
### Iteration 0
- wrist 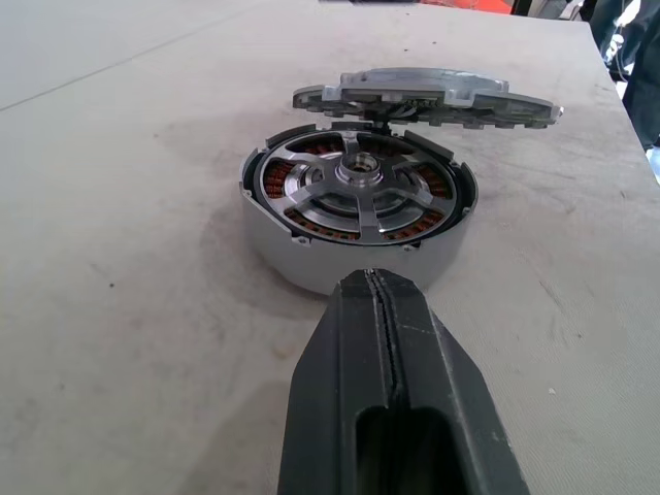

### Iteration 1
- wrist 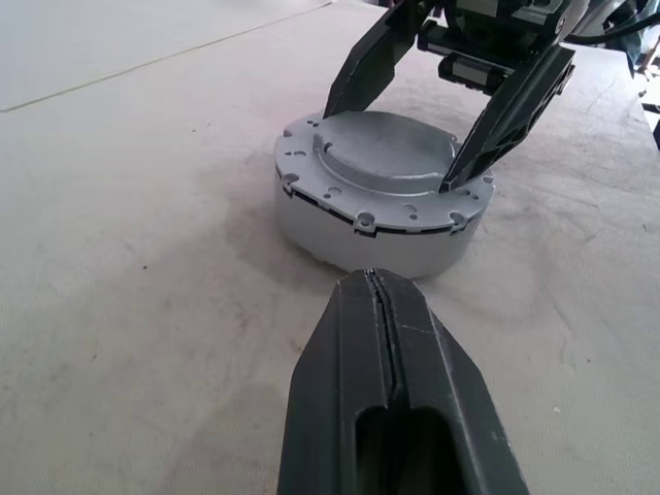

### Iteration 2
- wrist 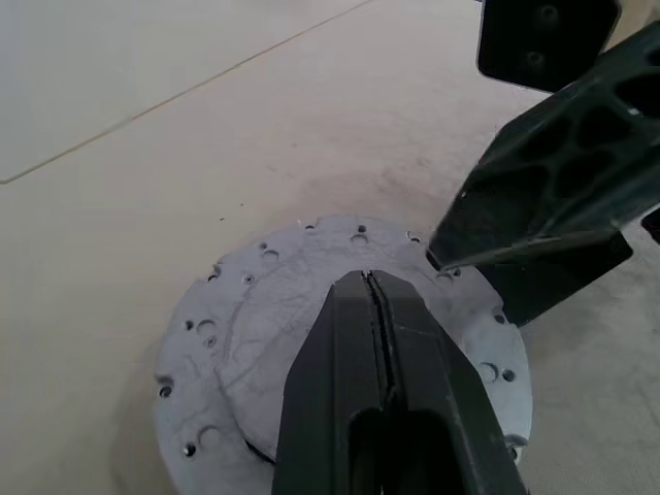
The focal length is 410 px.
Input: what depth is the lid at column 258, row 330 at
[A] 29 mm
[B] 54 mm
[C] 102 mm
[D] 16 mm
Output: C
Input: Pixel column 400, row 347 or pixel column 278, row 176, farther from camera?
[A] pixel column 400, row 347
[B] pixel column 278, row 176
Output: B
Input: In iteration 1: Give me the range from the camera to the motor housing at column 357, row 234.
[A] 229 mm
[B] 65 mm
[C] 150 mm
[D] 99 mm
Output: C
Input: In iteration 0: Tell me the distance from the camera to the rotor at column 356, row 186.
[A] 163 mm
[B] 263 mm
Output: A
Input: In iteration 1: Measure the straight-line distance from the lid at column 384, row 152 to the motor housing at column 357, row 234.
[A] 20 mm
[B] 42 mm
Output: B
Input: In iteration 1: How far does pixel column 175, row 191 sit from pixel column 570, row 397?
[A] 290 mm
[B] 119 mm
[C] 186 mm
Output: C
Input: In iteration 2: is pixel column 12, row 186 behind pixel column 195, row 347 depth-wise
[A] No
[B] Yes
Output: B
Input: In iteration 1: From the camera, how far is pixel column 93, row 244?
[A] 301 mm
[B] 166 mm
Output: B
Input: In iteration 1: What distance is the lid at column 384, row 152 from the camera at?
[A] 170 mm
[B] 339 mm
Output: A
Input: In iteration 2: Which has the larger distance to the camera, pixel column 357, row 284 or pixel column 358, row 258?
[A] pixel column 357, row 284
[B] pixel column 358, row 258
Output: B
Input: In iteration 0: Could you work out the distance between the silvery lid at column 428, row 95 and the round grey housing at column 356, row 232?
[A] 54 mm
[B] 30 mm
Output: A
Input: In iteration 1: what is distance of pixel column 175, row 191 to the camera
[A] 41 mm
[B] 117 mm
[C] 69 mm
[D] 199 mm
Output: D
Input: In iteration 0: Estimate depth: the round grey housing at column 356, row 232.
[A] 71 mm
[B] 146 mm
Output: B
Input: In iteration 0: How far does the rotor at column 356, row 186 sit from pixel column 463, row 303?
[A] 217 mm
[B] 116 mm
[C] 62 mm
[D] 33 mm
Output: C
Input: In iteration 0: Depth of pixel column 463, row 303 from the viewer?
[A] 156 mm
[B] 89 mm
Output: A
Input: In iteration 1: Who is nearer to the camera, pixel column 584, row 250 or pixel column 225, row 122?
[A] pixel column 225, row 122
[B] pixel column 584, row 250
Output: B
